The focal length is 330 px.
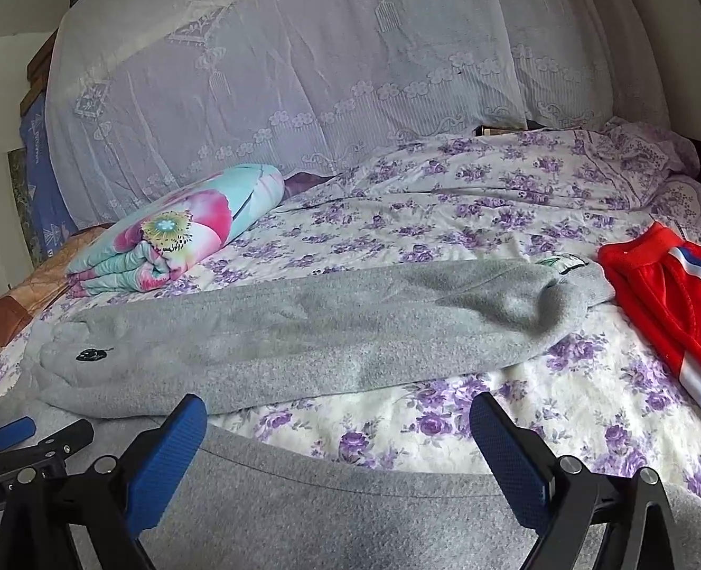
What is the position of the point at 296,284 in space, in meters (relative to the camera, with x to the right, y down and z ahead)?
(-0.059, 0.000, 0.349)

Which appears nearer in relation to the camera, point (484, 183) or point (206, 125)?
point (484, 183)

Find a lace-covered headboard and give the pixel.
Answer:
(337, 77)

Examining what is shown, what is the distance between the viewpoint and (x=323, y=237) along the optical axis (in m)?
0.548

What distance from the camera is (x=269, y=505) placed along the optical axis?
5.25 inches

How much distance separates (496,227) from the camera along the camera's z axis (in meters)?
0.414

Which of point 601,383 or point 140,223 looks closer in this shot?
point 601,383

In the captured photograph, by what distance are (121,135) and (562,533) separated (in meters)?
1.142

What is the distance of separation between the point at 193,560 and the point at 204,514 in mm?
29

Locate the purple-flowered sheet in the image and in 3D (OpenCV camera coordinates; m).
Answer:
(495, 209), at (0.217, -0.115, 0.446)

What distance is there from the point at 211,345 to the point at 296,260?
0.215m

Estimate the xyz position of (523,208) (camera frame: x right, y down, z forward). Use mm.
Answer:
(263, -119, 437)

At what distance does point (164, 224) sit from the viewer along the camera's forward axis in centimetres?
45.3

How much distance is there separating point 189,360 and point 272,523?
0.575 ft

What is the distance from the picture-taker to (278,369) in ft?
0.668

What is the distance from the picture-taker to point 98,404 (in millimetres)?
193

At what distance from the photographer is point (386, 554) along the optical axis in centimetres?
10.4

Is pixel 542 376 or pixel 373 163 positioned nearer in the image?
pixel 542 376

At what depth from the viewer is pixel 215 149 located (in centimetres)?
76.1
